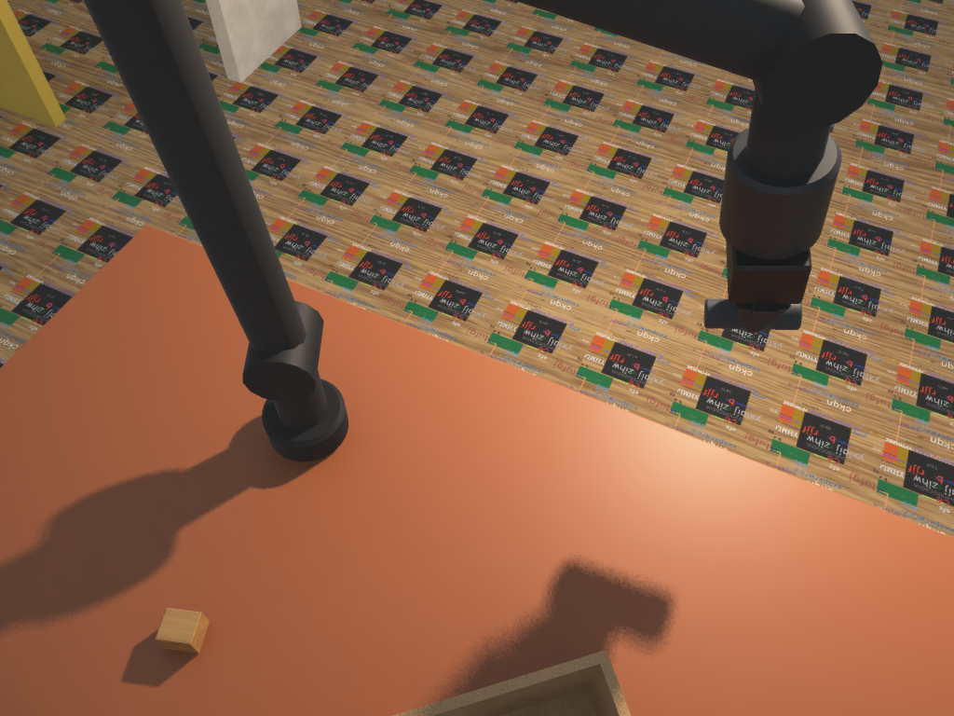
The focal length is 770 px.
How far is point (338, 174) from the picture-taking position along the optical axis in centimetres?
201.0

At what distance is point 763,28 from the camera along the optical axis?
14.78 inches

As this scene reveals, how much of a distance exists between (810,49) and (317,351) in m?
0.407

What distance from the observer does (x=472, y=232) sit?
1895 millimetres

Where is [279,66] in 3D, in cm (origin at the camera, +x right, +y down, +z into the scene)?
(-58.0, -85.8, 228.0)

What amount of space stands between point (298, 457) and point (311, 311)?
0.478 ft

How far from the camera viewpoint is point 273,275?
53.9cm

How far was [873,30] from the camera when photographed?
2438 mm

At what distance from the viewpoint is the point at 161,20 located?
1.245 ft

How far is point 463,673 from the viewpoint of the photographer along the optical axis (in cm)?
60.2

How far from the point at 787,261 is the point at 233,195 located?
35.0 centimetres

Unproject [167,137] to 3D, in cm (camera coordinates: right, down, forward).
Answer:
(-17.1, -12.2, 42.8)

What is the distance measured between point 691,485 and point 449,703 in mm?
302

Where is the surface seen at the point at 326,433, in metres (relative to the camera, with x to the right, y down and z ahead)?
(-0.133, 0.067, 0.686)

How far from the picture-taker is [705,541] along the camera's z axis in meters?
0.668

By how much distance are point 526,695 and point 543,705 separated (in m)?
0.044

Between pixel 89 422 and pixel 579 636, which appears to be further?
pixel 89 422

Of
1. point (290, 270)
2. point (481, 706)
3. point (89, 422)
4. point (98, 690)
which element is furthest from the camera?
point (290, 270)

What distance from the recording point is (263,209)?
1932 millimetres

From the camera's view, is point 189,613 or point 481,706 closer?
point 481,706

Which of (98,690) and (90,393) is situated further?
(90,393)

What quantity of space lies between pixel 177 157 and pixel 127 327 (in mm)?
410

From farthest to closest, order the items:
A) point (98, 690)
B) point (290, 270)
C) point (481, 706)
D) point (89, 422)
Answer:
point (290, 270), point (89, 422), point (98, 690), point (481, 706)
